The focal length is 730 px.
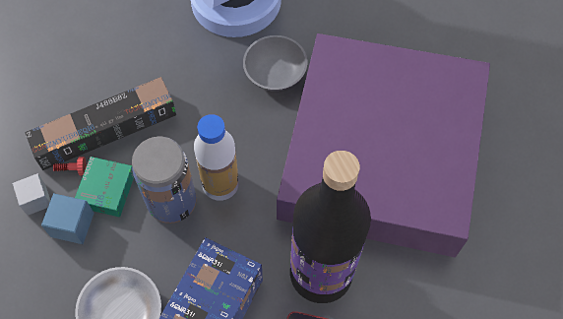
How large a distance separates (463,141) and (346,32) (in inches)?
9.86

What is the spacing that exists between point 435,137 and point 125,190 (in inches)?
15.37

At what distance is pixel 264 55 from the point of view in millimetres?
1020

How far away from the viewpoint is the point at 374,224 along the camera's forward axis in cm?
86.4

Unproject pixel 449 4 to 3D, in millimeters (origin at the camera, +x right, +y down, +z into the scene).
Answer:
(239, -221, 1067)

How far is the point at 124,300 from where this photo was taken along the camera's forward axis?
0.867 m

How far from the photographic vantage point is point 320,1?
1.070 m

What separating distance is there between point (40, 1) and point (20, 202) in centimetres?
34.1

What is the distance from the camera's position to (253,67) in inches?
39.72

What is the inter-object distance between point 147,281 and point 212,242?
0.097 metres

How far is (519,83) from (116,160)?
1.804ft

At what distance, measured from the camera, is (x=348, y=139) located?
89.7 centimetres

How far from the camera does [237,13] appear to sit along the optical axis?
3.337ft

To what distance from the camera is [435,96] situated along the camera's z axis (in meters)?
0.923

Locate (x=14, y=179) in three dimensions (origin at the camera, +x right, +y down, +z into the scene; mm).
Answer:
(-353, 26, 941)

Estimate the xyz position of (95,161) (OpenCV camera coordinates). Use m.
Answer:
(-0.239, 0.003, 0.926)

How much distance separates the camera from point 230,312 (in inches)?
31.55
